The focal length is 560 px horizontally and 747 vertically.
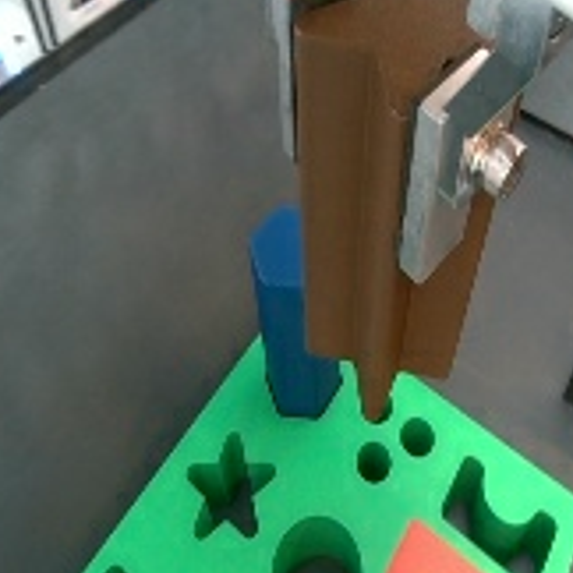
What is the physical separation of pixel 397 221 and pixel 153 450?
31.1 cm

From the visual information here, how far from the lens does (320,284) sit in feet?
0.56

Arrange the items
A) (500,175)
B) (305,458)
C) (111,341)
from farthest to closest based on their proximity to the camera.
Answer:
(111,341) > (305,458) > (500,175)

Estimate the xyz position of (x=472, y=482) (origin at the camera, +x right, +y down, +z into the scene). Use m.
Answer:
(0.123, 0.098, 0.357)

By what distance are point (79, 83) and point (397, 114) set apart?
0.33 m

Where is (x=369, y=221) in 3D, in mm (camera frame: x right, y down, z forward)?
(22, -13, 142)

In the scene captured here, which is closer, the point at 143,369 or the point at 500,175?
the point at 500,175

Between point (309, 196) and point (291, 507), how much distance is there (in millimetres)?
222

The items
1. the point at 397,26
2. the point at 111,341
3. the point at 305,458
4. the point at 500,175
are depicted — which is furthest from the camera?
the point at 111,341

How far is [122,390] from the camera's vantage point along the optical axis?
0.39 metres

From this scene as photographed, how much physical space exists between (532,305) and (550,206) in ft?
0.33

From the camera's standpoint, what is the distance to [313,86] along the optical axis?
5.24 inches

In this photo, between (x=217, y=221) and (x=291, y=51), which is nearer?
(x=291, y=51)

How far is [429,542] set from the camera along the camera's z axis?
0.22 m

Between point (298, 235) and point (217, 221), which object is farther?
point (217, 221)

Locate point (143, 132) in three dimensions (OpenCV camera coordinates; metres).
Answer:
(-0.103, -0.084, 0.413)

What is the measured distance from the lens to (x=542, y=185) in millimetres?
528

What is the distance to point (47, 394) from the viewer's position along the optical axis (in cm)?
36.8

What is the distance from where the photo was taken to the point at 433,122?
0.347 ft

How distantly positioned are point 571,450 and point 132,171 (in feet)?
1.16

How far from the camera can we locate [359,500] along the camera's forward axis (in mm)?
336

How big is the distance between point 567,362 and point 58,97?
407 mm

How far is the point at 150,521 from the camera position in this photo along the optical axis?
0.34 m
